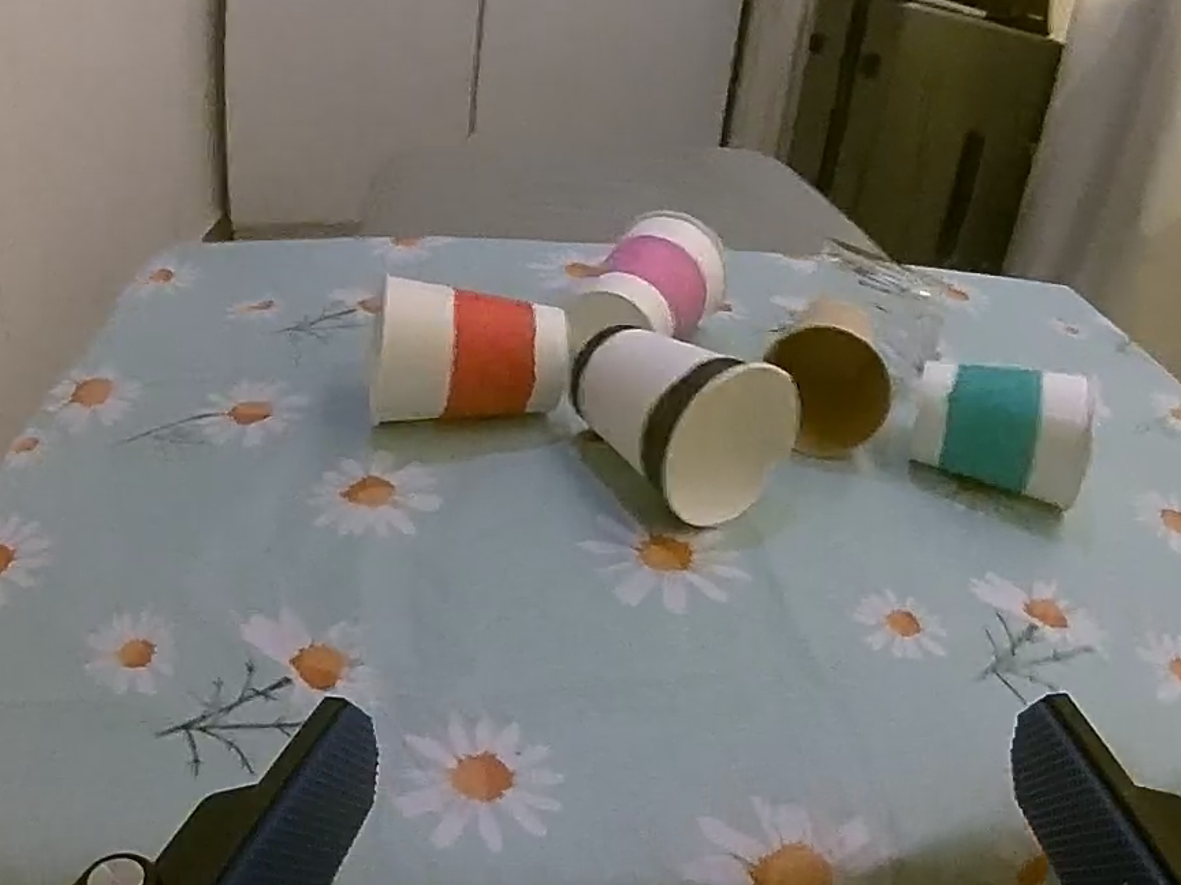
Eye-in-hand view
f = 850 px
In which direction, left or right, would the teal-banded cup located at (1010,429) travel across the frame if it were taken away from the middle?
right
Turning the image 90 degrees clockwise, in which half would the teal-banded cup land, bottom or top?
bottom
